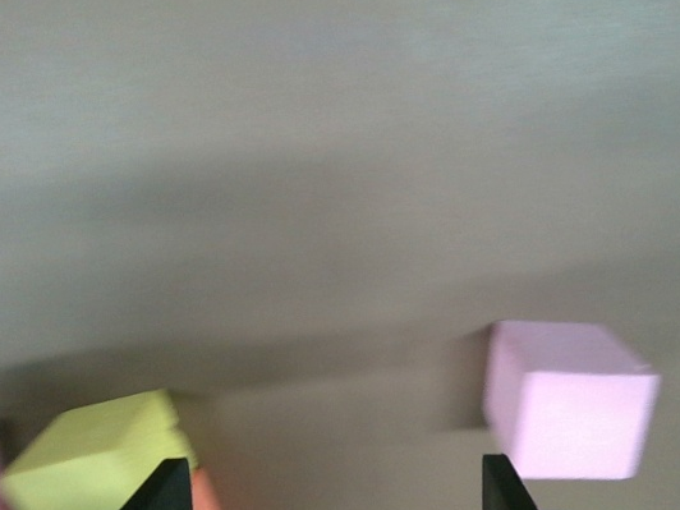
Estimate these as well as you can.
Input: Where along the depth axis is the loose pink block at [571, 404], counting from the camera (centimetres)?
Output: about 23.4 centimetres
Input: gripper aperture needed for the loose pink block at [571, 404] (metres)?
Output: about 0.093 metres
